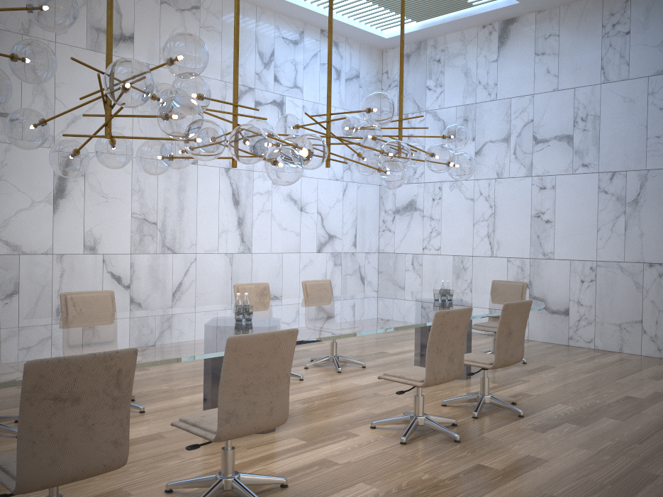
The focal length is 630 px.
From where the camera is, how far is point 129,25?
8.03m

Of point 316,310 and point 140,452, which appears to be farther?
point 316,310

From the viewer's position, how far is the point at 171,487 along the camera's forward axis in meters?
3.66

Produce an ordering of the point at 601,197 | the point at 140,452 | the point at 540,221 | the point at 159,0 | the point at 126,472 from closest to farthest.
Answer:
the point at 126,472 → the point at 140,452 → the point at 159,0 → the point at 601,197 → the point at 540,221

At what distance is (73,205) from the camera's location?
7.57 metres

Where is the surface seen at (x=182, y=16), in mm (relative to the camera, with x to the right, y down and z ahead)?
(-2040, -3176, 8582)

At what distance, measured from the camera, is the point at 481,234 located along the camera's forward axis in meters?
10.2

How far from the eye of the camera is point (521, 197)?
31.9 ft

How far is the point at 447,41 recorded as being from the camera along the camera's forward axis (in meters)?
10.7

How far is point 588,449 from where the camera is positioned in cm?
460

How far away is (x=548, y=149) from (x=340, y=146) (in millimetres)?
3435

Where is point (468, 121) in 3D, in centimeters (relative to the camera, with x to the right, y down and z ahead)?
(226, -209, 1038)

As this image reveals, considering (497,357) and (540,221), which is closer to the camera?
(497,357)

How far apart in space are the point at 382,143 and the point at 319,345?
4512 millimetres

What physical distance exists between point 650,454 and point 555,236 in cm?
519

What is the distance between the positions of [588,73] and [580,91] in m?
0.26

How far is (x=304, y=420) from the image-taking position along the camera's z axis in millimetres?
5172

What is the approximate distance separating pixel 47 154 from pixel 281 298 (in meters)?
4.16

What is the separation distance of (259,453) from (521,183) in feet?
22.3

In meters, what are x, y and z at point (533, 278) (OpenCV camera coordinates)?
(3.07, 0.45, 9.59)

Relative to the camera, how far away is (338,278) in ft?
35.9

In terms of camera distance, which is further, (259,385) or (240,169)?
(240,169)

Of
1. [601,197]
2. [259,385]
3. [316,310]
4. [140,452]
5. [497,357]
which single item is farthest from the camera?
[601,197]
